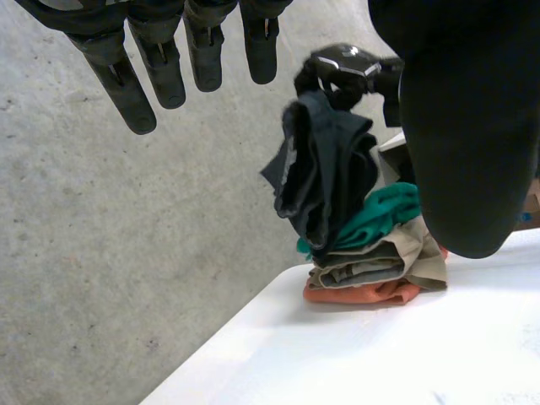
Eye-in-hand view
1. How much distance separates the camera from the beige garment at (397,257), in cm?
approx. 51.8 cm
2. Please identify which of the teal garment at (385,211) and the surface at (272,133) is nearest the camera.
the teal garment at (385,211)
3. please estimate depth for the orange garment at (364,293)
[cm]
approx. 54.7 cm
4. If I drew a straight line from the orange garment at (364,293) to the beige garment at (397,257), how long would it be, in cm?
approx. 8.3 cm
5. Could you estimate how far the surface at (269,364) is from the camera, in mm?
approx. 534 mm
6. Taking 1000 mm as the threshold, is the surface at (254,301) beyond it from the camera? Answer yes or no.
no
